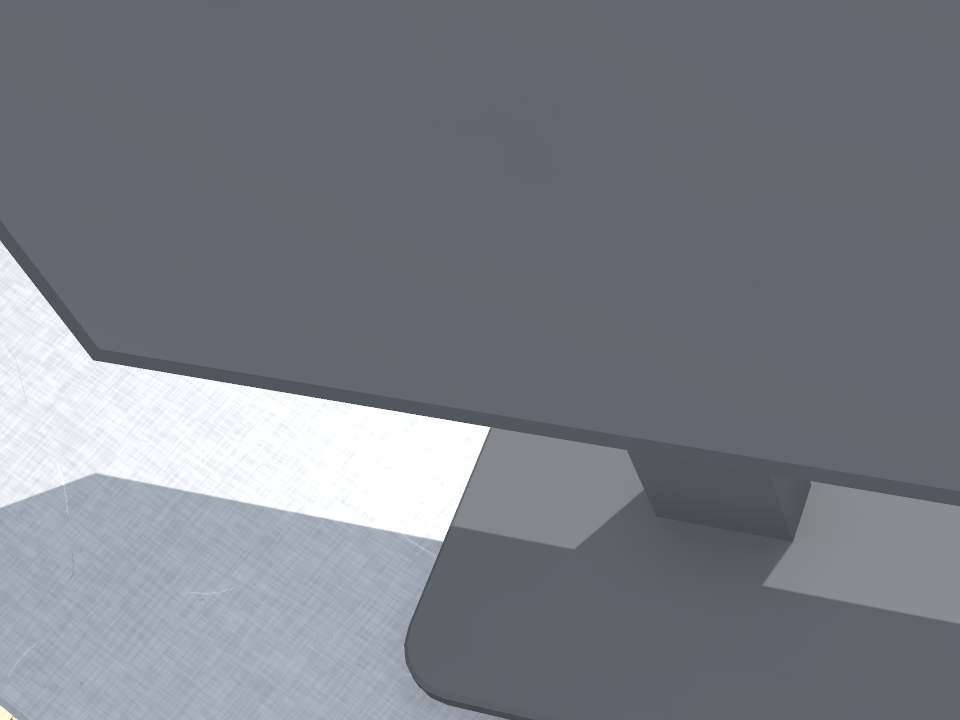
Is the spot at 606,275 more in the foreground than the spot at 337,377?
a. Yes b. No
a.
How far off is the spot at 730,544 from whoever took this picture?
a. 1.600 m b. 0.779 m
b.
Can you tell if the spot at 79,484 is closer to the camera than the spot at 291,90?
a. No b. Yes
a.
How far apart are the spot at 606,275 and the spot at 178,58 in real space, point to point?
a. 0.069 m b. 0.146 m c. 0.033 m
b.
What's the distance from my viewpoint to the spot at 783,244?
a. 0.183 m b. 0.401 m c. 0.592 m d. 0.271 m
c.
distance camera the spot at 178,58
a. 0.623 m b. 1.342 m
a.
